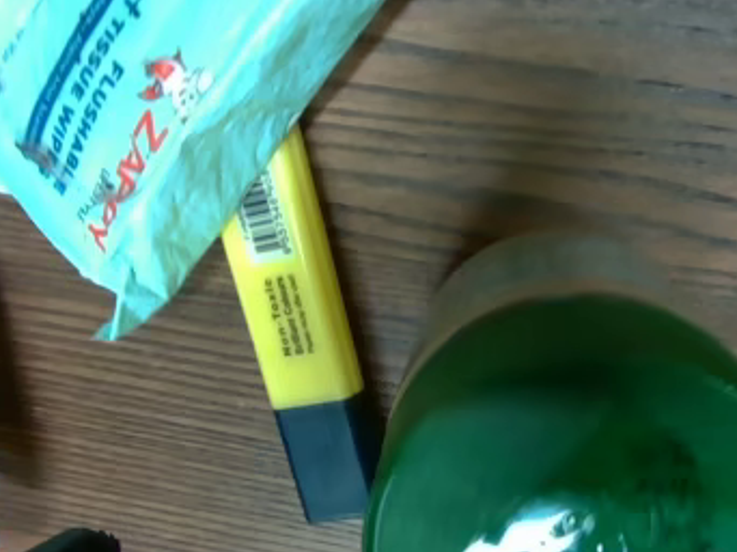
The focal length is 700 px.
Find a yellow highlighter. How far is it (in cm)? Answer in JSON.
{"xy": [276, 231], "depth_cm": 16.4}
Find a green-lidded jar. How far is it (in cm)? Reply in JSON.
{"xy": [598, 488], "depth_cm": 8.2}
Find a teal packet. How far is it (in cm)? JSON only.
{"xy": [171, 33], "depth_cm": 13.7}
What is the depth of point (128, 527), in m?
0.21
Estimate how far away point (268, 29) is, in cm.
13.2
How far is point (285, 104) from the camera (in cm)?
14.8
